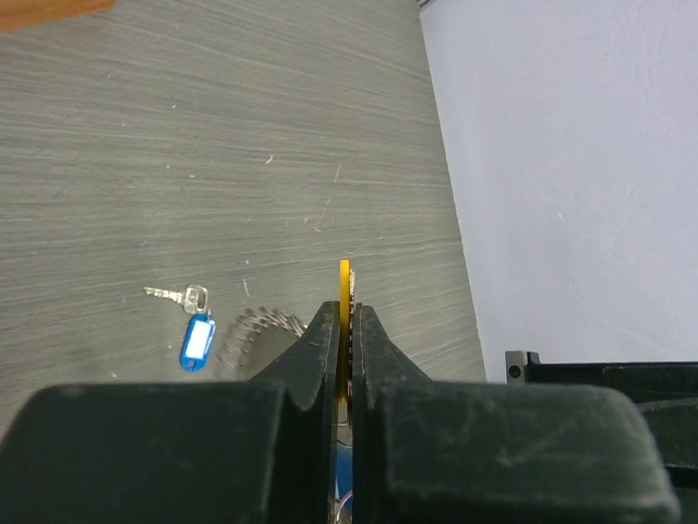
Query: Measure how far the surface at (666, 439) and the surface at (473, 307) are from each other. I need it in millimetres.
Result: 531mm
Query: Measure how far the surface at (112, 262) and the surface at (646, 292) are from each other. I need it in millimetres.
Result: 603mm
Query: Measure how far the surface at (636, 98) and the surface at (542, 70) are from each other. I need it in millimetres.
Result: 134mm
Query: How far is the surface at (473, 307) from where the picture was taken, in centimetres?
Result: Its depth is about 66.0cm.
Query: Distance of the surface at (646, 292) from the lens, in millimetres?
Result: It's about 542mm away.
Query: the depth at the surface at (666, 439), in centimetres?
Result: I'd say 13.7cm.
